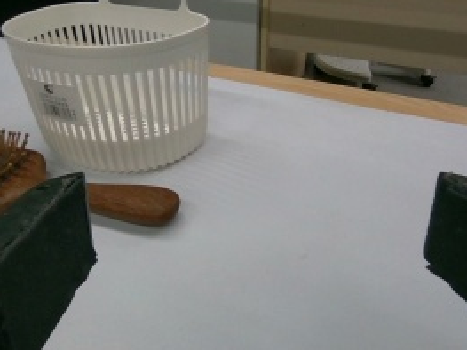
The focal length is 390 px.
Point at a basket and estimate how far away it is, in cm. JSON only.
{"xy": [116, 86], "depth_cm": 26.0}
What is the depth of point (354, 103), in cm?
43.0
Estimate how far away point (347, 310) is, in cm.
19.6
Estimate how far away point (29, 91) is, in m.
0.285
